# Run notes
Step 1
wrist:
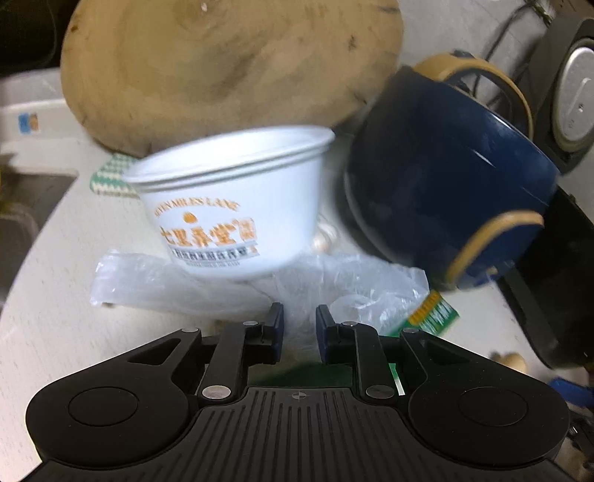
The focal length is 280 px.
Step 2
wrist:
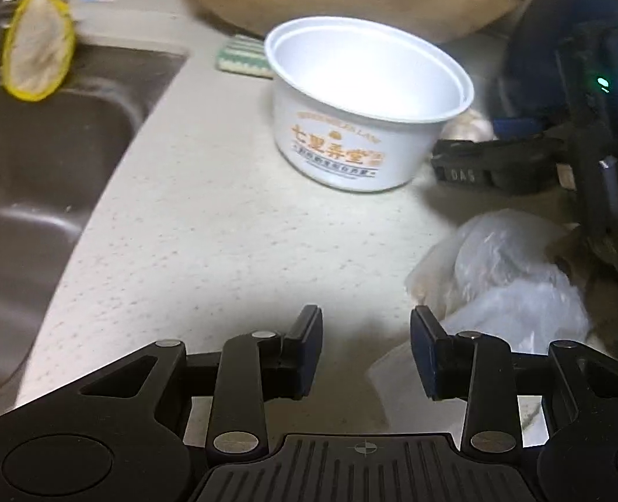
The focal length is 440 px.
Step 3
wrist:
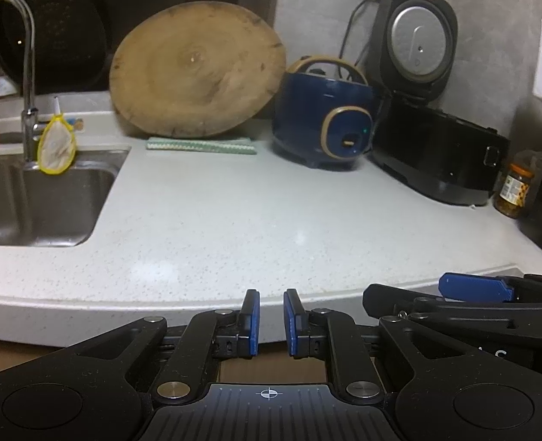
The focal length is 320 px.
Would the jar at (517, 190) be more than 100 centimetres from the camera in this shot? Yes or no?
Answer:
no
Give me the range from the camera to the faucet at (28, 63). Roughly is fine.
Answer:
~46 centimetres
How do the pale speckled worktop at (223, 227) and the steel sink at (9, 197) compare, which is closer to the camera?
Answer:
the pale speckled worktop
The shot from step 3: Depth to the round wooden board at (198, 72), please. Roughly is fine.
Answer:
~64 centimetres
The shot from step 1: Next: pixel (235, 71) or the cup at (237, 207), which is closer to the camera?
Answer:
the cup at (237, 207)
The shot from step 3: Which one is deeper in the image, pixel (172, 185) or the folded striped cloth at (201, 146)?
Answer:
the folded striped cloth at (201, 146)
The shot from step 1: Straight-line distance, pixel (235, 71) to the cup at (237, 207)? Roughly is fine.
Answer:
~18 centimetres
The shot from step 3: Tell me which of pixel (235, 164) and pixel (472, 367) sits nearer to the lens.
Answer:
pixel (472, 367)
